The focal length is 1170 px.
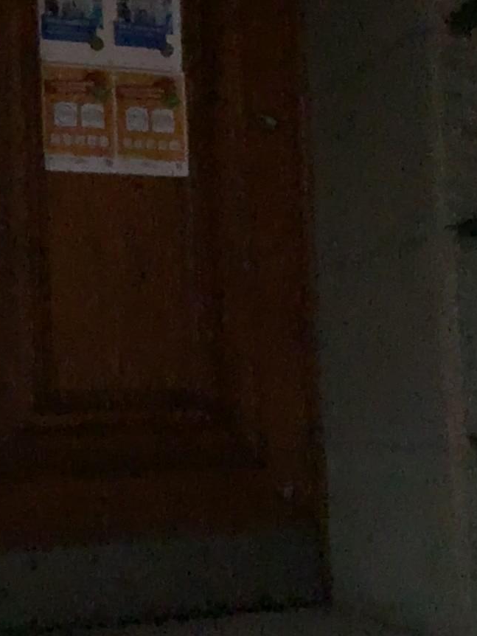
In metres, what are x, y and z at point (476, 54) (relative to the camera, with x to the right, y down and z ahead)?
(0.55, -0.61, 2.77)

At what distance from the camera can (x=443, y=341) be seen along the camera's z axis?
9.34 ft

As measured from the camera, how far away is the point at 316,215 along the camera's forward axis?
11.1 feet

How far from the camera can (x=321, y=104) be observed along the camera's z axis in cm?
330

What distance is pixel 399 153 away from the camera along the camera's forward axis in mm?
3034

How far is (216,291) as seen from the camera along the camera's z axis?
336 centimetres

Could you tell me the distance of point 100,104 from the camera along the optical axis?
10.7ft

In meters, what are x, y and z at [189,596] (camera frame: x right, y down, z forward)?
(-0.13, 0.75, 3.16)

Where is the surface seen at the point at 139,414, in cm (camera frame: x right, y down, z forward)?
(-27, 26, 321)

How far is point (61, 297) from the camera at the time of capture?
3.16 m

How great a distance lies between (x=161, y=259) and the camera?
3.28m

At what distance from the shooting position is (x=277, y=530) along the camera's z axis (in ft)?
11.0
